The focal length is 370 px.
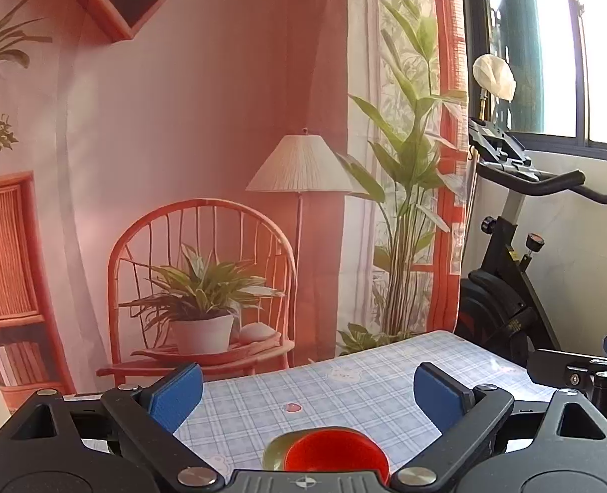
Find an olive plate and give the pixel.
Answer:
(275, 452)

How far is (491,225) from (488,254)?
92 mm

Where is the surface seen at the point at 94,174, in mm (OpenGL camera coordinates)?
(-393, 143, -617)

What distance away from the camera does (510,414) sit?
8.1cm

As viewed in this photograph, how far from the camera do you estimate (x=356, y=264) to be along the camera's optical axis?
892 mm

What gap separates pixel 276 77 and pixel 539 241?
2.581 feet

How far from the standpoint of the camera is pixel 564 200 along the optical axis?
1026 millimetres

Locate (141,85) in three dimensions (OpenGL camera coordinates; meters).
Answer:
(-0.304, 0.309, -0.613)

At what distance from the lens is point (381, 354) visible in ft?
2.467

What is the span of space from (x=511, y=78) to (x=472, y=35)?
0.325m

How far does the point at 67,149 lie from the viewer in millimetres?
583

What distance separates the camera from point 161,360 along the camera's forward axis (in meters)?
0.751

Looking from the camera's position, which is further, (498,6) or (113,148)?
(498,6)

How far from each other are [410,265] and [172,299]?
1.947ft

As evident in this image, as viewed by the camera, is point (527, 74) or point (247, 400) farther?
point (527, 74)

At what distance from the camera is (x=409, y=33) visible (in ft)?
2.621

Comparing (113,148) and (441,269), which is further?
(441,269)

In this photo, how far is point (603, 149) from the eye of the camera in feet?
3.117
